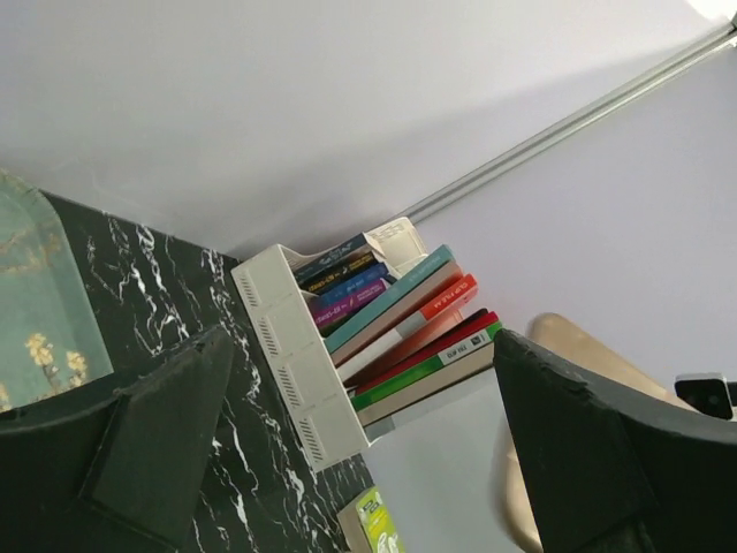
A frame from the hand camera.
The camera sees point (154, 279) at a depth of 50.7 centimetres.
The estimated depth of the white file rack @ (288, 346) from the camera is 65.4 centimetres.
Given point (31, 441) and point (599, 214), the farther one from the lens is point (599, 214).
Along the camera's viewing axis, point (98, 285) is 42.2 centimetres out.
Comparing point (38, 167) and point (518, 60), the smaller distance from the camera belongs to point (38, 167).
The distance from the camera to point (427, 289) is 62.6 centimetres.
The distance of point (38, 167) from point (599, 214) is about 82.6 centimetres.
